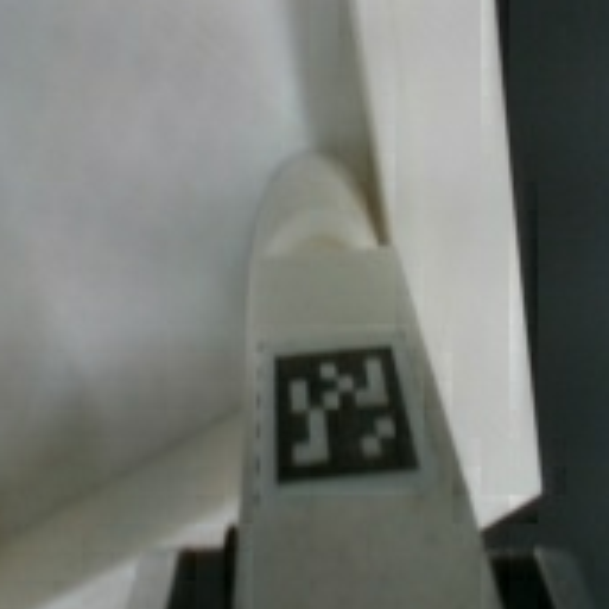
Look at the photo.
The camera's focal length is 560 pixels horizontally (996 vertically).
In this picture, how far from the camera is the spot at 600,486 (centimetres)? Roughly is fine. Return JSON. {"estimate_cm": 18}
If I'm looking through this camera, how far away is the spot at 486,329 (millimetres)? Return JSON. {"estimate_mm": 132}
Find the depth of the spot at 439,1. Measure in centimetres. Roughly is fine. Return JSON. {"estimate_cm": 11}
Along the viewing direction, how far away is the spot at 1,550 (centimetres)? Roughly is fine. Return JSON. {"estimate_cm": 17}
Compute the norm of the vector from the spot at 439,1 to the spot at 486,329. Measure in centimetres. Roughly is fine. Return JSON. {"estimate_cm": 4}
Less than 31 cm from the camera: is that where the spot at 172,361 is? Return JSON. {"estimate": true}
